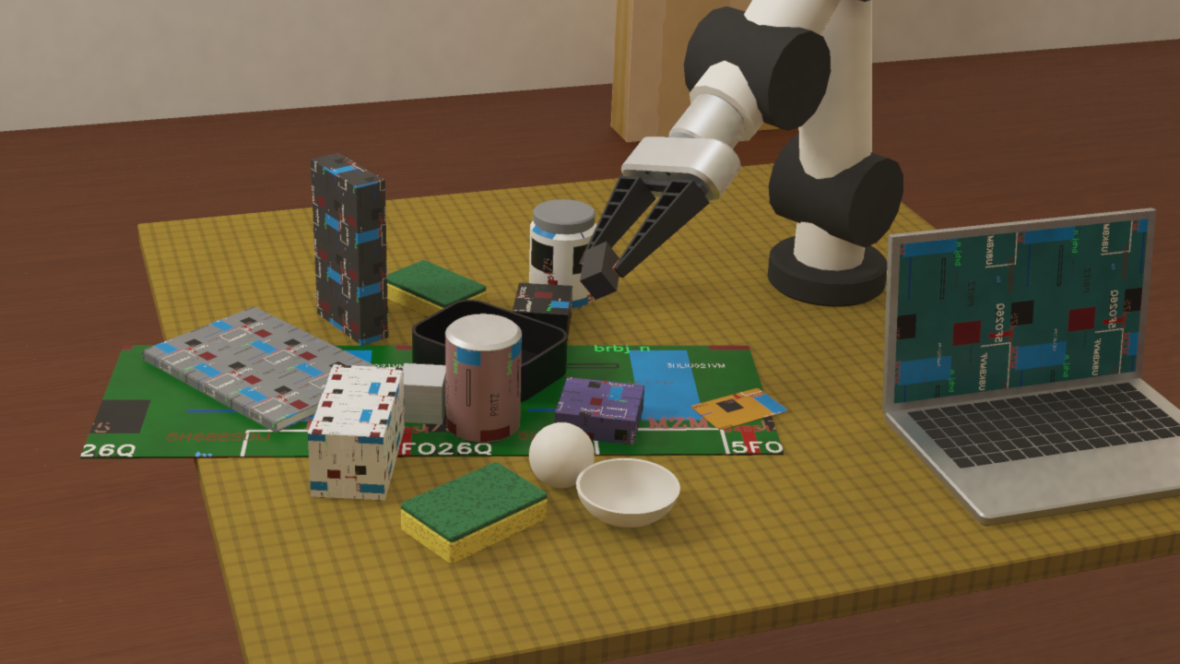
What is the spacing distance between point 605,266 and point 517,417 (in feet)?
0.572

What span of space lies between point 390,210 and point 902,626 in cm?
100.2

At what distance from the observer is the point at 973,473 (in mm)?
1623

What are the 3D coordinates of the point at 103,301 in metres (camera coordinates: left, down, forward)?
(0.983, -0.062, 3.401)

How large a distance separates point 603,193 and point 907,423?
2.260 feet

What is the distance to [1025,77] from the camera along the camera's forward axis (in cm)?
491.7

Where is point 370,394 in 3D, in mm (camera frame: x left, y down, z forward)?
(209, 59, 1599)

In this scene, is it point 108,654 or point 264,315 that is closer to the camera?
point 264,315

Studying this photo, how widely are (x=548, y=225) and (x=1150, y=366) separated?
1834 millimetres

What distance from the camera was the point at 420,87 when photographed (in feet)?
14.929

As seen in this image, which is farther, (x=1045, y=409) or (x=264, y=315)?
(x=264, y=315)

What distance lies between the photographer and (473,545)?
4.877 ft

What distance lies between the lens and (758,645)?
8.103 feet

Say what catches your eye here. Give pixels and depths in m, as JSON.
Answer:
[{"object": "sponge", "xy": [473, 512], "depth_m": 1.501}, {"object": "box", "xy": [357, 432], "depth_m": 1.534}]

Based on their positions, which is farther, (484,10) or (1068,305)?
(484,10)

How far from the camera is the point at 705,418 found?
171.8cm

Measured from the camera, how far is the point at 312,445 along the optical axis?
1.537 metres

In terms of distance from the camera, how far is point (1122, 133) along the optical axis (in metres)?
4.512
